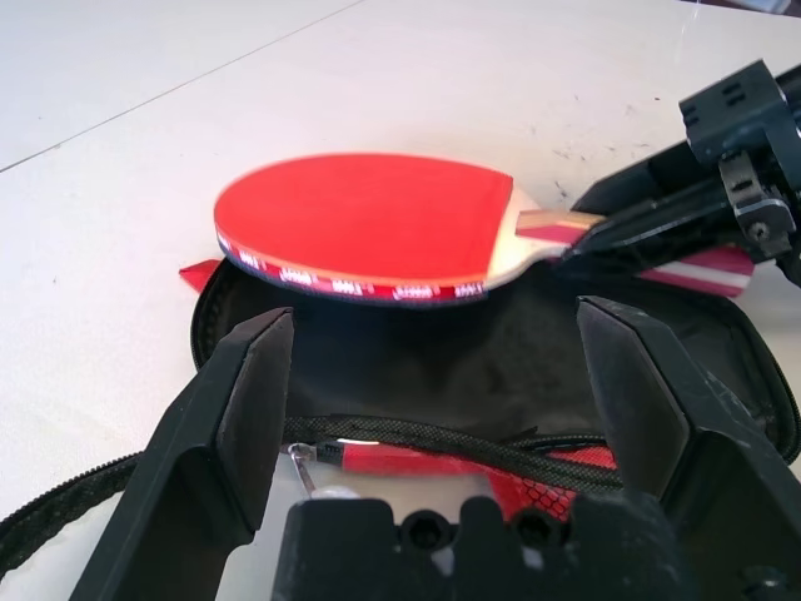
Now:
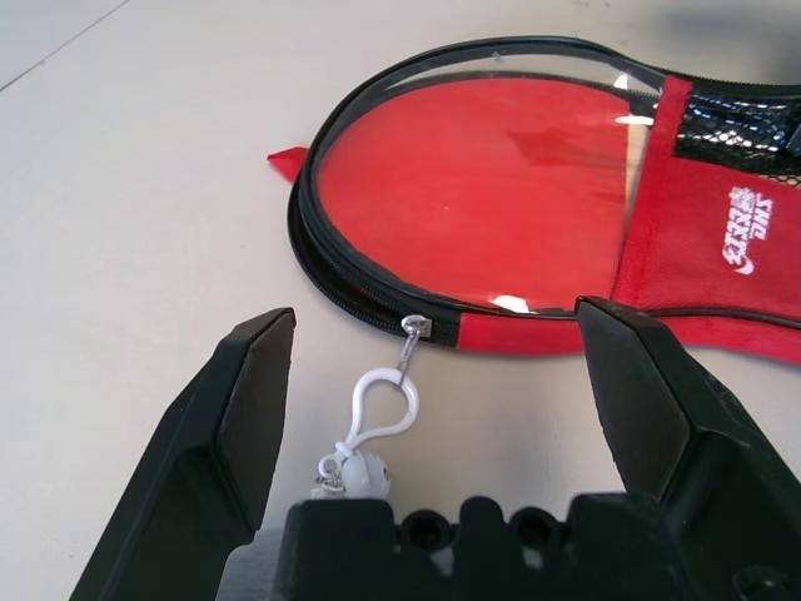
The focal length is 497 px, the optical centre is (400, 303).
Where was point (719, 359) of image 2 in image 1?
hidden
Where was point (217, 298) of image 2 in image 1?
hidden
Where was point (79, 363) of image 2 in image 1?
[58, 447]
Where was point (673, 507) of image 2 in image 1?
on the gripper
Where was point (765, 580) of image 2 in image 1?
on the gripper
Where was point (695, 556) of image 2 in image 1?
on the gripper
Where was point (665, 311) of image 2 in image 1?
hidden
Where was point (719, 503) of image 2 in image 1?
on the gripper
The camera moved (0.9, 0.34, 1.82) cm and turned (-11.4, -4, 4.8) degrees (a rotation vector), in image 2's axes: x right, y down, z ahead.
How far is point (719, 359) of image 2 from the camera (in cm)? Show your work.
In image 1: hidden, so can't triangulate
Estimated depth ≈ 17.8 cm
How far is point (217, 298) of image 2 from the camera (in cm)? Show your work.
In image 1: hidden, so can't triangulate
Estimated depth ≈ 20.7 cm
